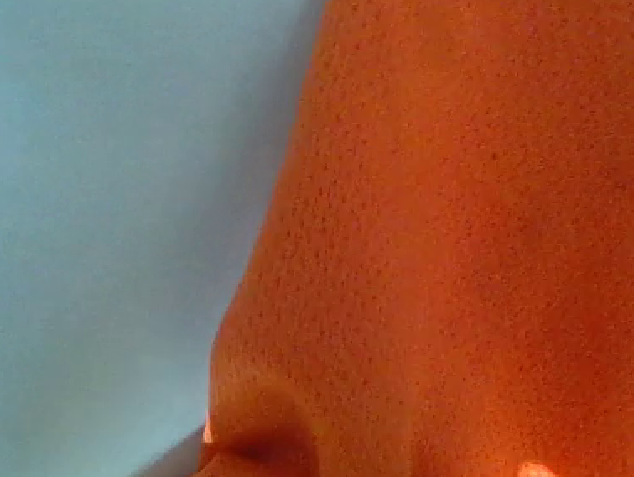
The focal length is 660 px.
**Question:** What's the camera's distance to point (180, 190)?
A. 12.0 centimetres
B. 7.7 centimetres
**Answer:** B

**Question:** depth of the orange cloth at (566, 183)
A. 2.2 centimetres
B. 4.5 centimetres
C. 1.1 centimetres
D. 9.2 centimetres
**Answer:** D

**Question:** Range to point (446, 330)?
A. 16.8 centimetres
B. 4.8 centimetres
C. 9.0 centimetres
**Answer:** C

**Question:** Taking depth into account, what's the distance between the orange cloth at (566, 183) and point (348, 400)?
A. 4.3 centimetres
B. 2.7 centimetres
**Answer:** A

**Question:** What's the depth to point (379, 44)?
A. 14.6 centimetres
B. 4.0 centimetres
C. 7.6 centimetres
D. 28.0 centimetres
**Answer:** C

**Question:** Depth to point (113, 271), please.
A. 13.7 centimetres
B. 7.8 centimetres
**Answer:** B

